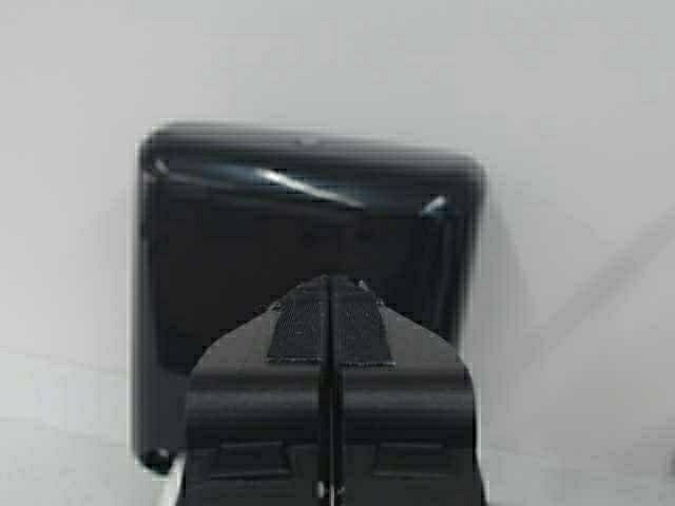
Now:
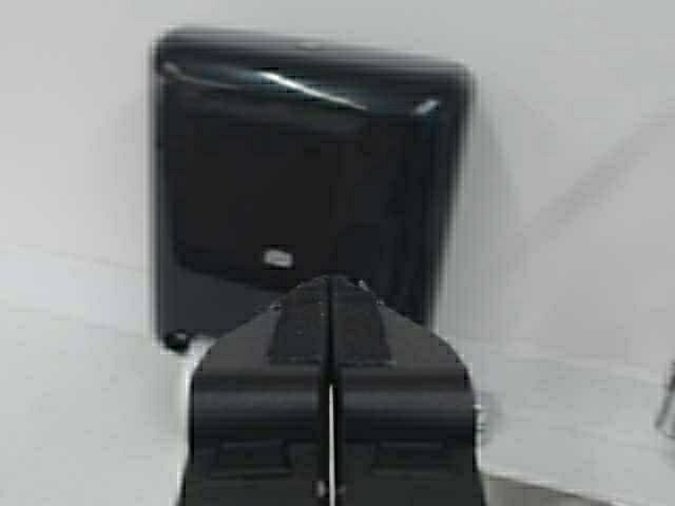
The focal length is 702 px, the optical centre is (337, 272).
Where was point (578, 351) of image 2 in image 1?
[602, 463]
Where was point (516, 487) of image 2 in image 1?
out of view
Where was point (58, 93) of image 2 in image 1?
[40, 189]
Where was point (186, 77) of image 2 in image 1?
[177, 178]
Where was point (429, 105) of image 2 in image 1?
[438, 205]
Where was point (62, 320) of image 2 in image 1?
[36, 432]
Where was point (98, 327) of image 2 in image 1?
[75, 438]
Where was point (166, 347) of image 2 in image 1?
[148, 465]
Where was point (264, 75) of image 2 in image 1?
[264, 174]
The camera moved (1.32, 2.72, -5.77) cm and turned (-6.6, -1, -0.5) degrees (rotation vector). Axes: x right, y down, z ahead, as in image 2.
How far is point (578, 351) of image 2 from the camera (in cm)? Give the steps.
Same point in image 1: (602, 463)
Lens distortion: small
Without the rotation = (602, 463) rotated by (6.6, 1, 0.5) degrees = (608, 382)
Disparity in y = 382 - 351 = 31 px
Pixels from centre = 382 - 272 = 110 px
Depth = (focal length * move down - pixels from centre * move ahead) / disparity = (702 * 2.72 - 110 * (-5.77)) / 31 = (1909.44 - (-634.7)) / 31 = 2544.14 / 31 = 82.1 cm
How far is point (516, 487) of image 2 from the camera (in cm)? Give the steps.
Same point in image 1: out of view, so can't triangulate
Depth ≈ 78.1 cm
